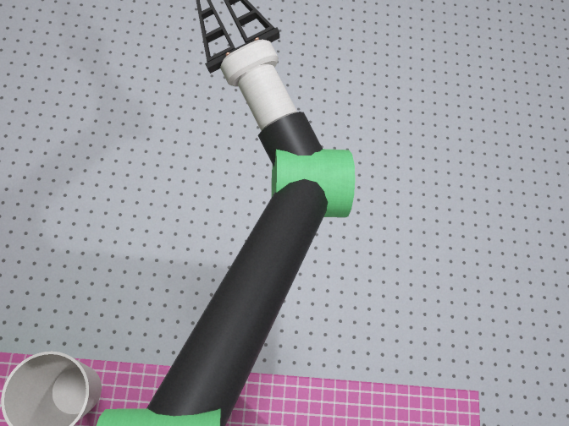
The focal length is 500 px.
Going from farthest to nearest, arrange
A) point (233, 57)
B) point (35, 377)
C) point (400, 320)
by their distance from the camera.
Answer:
point (400, 320)
point (35, 377)
point (233, 57)

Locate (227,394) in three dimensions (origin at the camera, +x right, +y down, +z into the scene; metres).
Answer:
(-0.041, 0.129, 0.356)

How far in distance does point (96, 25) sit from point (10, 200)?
0.709 meters

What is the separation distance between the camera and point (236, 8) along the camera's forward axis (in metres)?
1.904

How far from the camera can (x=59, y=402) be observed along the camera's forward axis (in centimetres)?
63.2

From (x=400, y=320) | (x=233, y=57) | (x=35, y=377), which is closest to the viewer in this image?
(x=233, y=57)

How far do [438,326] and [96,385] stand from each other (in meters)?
1.266

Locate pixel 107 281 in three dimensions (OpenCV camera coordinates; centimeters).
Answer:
(-55.1, 21.3, 155.5)

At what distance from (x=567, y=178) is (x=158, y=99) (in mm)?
1508

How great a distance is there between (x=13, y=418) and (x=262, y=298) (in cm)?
33.6

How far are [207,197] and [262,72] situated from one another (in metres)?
1.180

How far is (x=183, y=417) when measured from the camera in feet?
1.083

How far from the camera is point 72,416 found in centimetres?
61.7

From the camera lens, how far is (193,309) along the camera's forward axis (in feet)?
5.106

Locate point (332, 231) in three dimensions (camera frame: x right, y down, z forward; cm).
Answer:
(16.1, 6.1, 168.0)

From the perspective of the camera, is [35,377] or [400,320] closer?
[35,377]

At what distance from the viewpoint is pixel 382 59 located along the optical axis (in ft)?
6.250

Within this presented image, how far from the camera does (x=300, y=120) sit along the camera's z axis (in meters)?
0.514

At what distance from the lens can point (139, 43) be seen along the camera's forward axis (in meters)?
1.816

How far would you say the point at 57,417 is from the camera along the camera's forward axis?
601mm

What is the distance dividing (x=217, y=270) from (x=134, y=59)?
2.725ft
